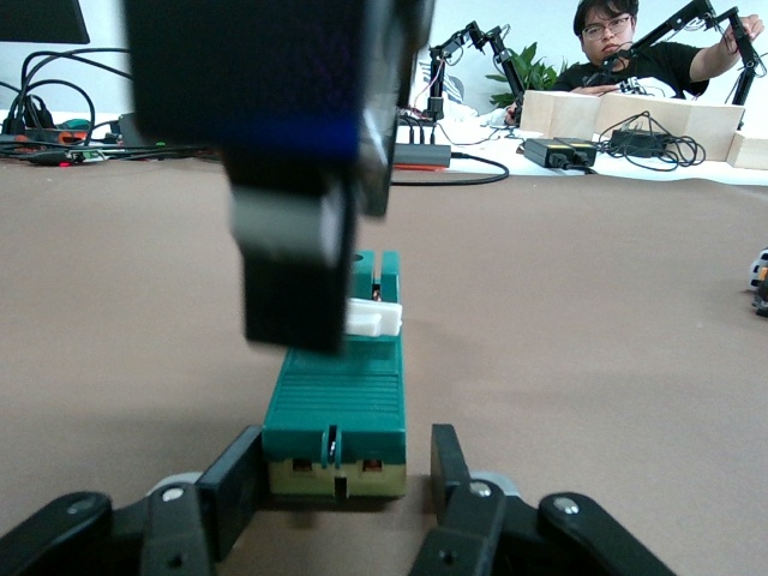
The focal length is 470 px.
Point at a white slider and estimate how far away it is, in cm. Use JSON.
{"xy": [372, 318], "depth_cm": 16.2}
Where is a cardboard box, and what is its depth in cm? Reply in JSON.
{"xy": [558, 114], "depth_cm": 96.7}
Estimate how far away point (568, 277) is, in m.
0.315
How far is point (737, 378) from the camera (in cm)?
21.3
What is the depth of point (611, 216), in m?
0.452
